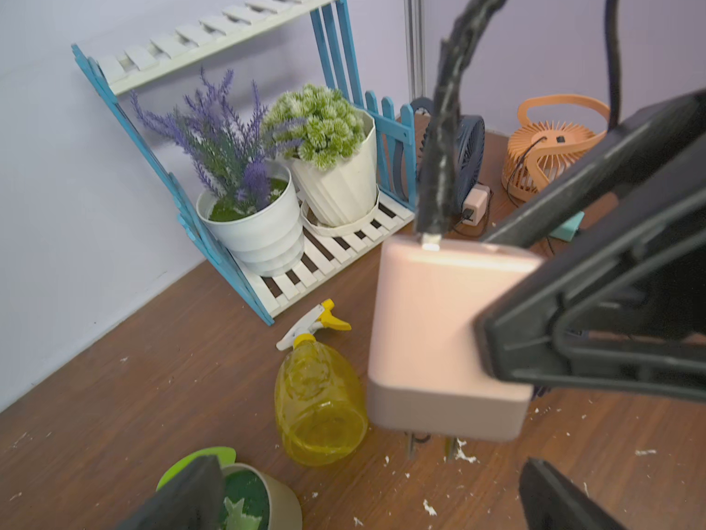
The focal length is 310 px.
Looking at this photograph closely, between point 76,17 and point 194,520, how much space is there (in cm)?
52.3

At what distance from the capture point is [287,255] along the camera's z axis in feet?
1.539

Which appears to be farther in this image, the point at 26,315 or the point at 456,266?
the point at 26,315

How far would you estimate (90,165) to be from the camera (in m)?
0.442

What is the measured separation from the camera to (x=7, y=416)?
0.464 meters

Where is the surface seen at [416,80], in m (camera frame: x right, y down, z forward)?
(0.154, -0.406, 0.765)

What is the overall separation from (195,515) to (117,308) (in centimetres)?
56.6

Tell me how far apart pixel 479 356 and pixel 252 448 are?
0.362 metres

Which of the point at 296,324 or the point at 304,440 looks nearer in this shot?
the point at 304,440

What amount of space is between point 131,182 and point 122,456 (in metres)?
0.348

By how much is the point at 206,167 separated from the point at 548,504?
16.65 inches

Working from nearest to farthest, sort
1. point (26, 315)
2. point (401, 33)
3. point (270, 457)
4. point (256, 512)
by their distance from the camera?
point (256, 512)
point (270, 457)
point (26, 315)
point (401, 33)

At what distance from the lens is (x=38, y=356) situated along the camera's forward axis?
1.560 ft

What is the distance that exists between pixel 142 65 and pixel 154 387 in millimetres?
379

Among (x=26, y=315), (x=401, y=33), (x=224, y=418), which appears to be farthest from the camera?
(x=401, y=33)

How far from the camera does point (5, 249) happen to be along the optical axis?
0.417m

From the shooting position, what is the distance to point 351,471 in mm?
319

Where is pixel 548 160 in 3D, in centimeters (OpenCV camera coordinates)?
(28.7, -14.2, 45.4)

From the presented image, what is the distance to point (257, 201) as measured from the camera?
418 mm

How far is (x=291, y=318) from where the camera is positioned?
469 mm

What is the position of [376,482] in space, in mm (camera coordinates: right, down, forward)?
(25, 210, 308)

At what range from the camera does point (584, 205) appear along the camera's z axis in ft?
0.374

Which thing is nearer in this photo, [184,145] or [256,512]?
[256,512]
